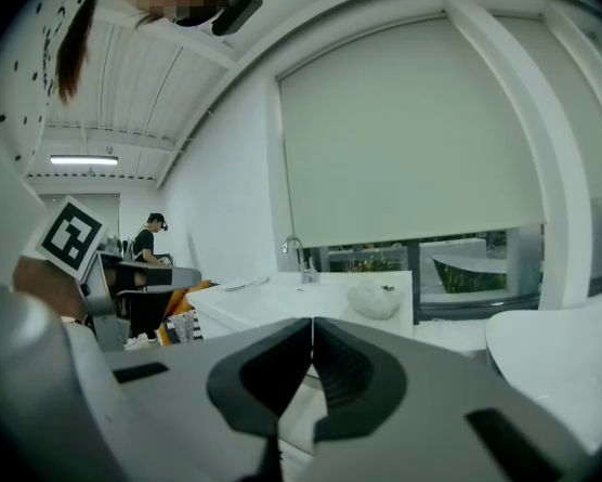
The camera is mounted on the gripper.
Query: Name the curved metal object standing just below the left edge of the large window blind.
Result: A faucet
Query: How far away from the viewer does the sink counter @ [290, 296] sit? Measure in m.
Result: 0.766 m
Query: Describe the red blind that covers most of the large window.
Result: The blind over the large window is not red but a pale grey-green.
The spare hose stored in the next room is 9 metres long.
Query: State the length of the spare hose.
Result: The spare hose is 9 metres long.
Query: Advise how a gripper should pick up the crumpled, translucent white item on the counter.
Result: Pinch a loose fold gently and lift slowly
